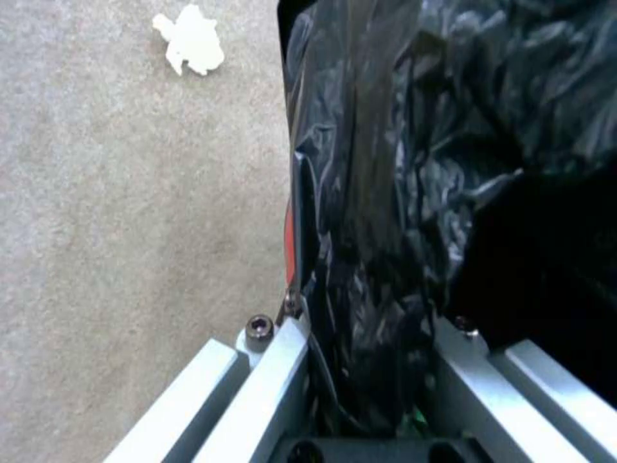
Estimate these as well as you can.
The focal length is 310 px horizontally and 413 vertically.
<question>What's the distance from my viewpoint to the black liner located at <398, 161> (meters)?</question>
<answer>I'd say 0.064m.</answer>
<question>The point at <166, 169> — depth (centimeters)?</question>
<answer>I'd say 39.4cm.</answer>
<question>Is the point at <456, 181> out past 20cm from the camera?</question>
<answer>No</answer>
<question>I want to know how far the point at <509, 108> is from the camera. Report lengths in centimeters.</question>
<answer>It's roughly 6.1cm from the lens.</answer>
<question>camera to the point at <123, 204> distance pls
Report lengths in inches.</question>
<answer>It's roughly 14.2in from the lens.</answer>
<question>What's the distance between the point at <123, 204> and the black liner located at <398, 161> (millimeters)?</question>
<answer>Looks like 380mm.</answer>
